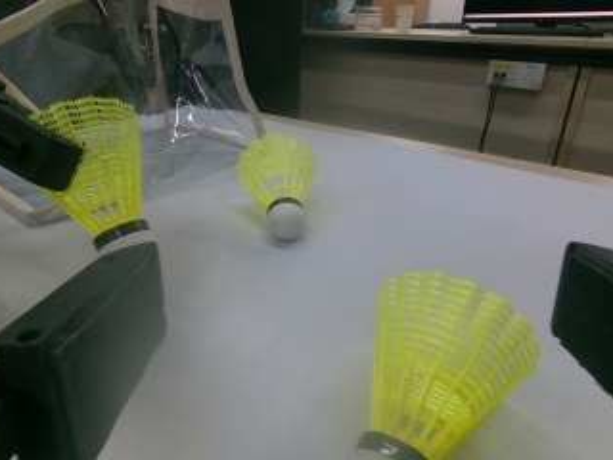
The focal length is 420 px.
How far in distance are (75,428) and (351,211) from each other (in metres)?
0.29

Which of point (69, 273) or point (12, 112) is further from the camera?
point (69, 273)

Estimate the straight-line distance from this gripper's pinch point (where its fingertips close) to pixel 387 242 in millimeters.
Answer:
185

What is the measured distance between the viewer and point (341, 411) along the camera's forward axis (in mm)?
171

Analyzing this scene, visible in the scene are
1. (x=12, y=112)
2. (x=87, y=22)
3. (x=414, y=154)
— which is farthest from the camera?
(x=414, y=154)

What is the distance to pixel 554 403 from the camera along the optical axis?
17.1 centimetres

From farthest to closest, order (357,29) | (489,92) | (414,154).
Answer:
(357,29)
(489,92)
(414,154)

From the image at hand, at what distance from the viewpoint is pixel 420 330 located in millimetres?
147

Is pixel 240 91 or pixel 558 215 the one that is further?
pixel 240 91

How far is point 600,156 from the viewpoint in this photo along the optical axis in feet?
3.83

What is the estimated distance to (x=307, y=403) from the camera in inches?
6.88

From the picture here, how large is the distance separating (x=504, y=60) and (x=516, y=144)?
10.29 inches

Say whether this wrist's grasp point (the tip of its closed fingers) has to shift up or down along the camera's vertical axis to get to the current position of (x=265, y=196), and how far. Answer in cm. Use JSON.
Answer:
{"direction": "up", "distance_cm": 3.1}

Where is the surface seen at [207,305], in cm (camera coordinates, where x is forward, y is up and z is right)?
(23.4, -4.2, -5.5)

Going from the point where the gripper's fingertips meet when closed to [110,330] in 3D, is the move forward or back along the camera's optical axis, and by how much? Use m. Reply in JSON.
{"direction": "back", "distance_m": 0.043}

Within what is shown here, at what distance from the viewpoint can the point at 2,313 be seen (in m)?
0.23

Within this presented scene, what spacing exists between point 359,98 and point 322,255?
1.45m

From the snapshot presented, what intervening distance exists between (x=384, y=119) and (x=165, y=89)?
51.50 inches

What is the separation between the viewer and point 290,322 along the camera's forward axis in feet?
0.72

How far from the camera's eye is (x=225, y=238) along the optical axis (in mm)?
301

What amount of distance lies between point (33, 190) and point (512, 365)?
403 millimetres

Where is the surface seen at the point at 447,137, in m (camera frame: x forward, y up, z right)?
(1.444, 0.327, 0.495)

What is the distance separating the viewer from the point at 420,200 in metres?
0.35

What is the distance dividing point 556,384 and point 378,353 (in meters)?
0.09

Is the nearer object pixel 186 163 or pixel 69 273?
pixel 69 273

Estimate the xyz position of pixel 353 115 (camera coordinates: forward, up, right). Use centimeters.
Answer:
(165.9, 45.6, 18.9)

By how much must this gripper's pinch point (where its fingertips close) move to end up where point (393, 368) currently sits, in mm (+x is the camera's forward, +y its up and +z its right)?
(34, -43, 19)
